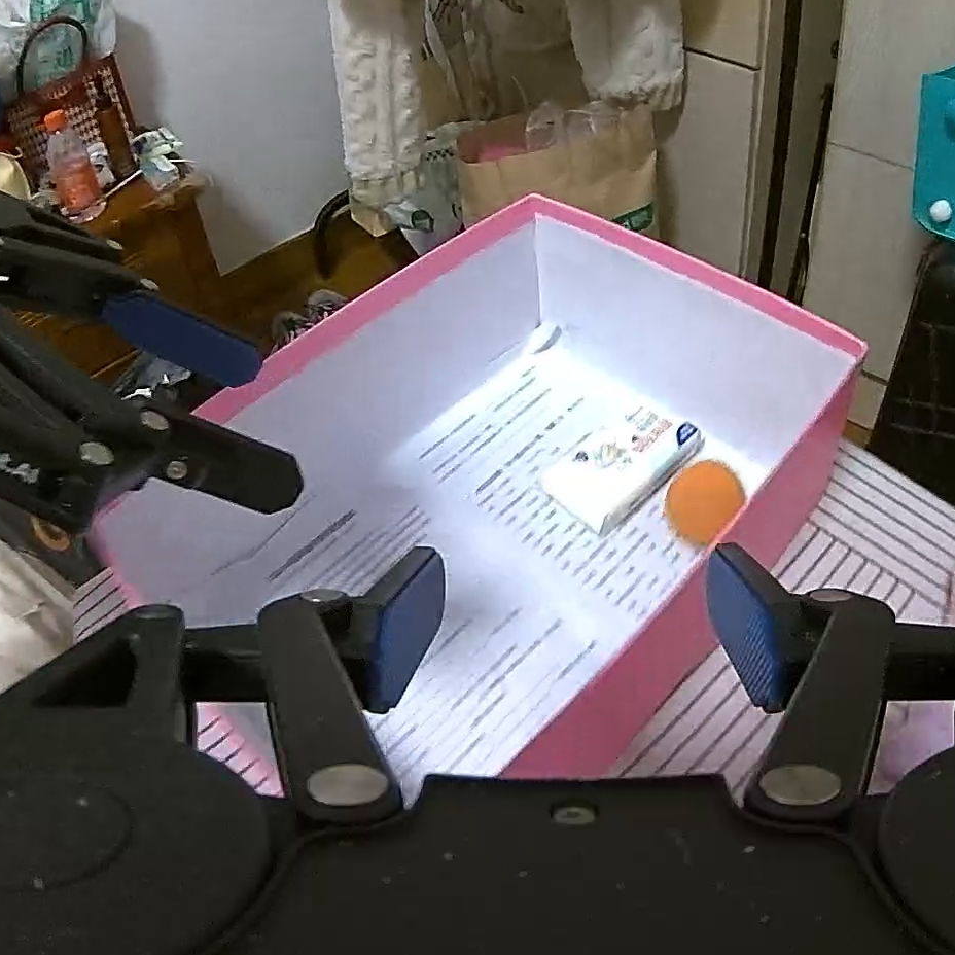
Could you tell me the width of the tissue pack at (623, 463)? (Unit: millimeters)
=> 43 mm.
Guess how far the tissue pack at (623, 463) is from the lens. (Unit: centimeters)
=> 37.9 cm.
